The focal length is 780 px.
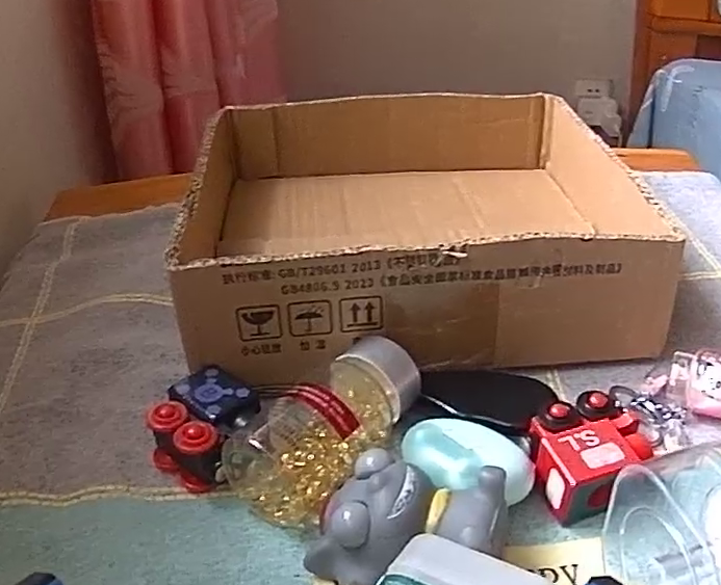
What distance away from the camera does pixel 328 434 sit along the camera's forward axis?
12.30 inches

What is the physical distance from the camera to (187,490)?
338 millimetres

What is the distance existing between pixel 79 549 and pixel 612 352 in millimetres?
282

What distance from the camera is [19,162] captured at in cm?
60.2

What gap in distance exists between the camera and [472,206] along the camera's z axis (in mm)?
537

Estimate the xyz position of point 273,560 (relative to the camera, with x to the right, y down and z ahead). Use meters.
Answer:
(-0.036, 0.109, 0.302)

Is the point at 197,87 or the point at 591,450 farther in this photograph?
the point at 197,87

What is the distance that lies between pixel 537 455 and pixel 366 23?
1287 millimetres

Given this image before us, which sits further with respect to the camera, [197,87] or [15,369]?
[197,87]

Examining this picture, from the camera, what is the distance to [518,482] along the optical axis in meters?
0.308

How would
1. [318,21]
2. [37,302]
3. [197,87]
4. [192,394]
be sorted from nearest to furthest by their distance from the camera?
[192,394], [37,302], [197,87], [318,21]

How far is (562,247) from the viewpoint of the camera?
0.359m

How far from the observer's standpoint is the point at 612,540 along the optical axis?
0.938 ft

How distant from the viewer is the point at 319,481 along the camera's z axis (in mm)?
308

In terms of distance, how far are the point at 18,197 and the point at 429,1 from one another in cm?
107.1

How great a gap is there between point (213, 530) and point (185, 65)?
612 millimetres

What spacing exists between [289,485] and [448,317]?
119 mm

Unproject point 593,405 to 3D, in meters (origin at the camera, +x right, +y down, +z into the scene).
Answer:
(0.104, 0.048, 0.333)

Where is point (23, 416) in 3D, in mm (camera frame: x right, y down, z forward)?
(-176, 61, 374)

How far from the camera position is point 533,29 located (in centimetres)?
149.6

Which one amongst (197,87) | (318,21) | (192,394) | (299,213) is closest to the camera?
(192,394)

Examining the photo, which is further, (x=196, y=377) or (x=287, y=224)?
(x=287, y=224)

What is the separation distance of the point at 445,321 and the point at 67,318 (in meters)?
0.233
